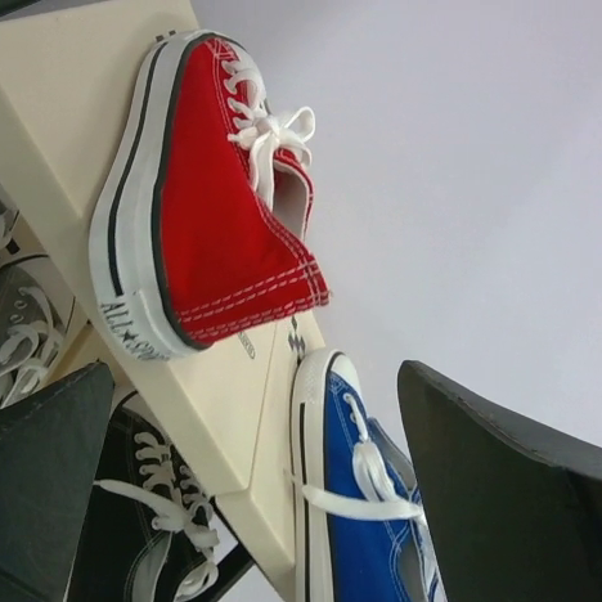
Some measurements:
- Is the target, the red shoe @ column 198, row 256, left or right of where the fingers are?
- Left
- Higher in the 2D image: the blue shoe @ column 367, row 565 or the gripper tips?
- The gripper tips
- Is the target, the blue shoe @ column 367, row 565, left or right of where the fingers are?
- Right
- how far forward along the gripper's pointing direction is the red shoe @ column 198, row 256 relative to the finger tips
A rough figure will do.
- Approximately 3 centimetres
